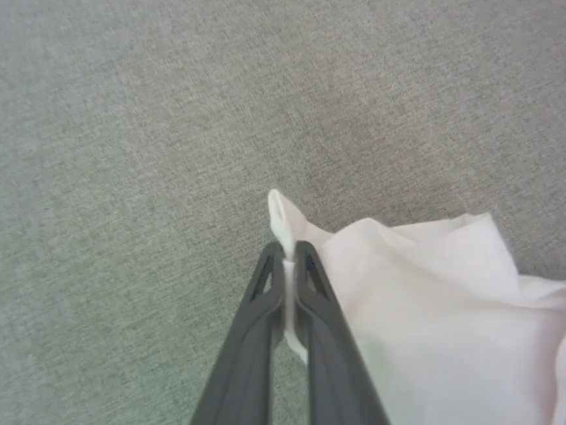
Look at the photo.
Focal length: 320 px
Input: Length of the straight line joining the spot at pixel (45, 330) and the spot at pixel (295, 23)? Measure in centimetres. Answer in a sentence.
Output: The straight-line distance between the spot at pixel (45, 330) and the spot at pixel (295, 23) is 16.6 cm.
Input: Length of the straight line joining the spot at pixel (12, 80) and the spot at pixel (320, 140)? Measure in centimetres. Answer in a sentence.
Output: The straight-line distance between the spot at pixel (12, 80) and the spot at pixel (320, 140) is 14.0 cm.
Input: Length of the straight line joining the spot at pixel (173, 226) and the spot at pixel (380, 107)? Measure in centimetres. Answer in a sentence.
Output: The straight-line distance between the spot at pixel (173, 226) and the spot at pixel (380, 107) is 10.2 cm.
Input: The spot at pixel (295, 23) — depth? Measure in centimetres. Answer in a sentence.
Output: The estimated depth of the spot at pixel (295, 23) from the camera is 15.2 cm.
